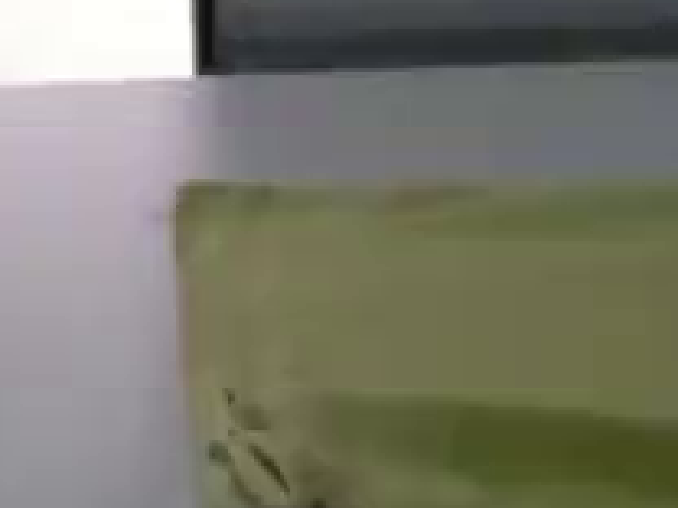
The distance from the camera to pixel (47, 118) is 60.7 cm.
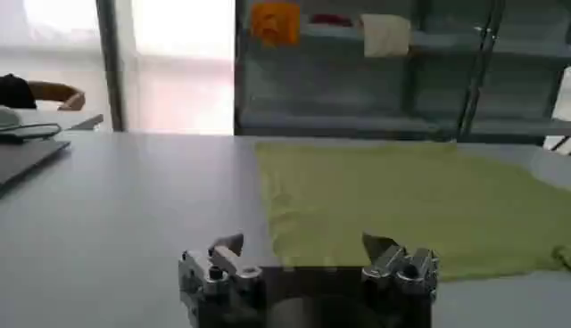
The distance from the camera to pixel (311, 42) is 147.4 cm.
